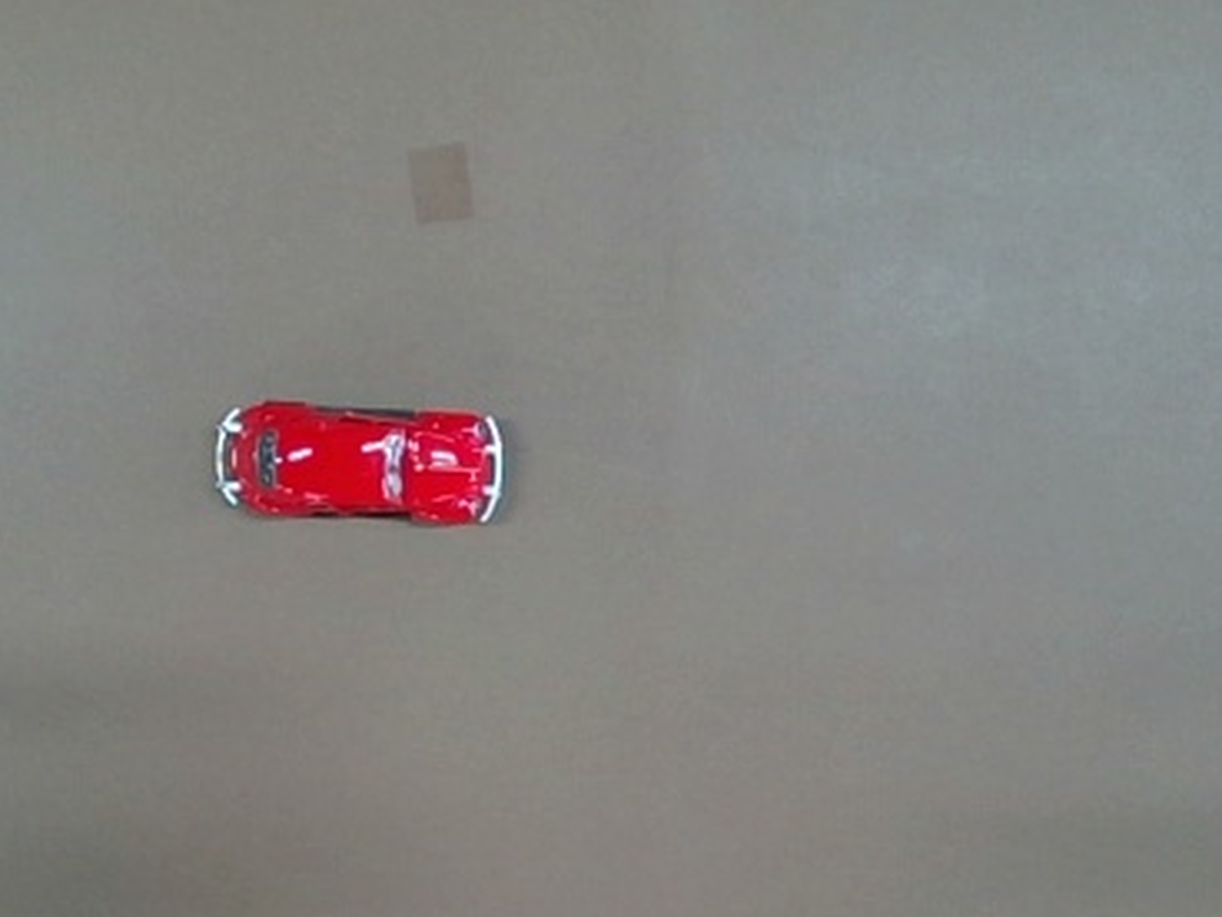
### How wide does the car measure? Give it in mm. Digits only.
42

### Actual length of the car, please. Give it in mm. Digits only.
116

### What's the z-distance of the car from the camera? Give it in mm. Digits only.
516

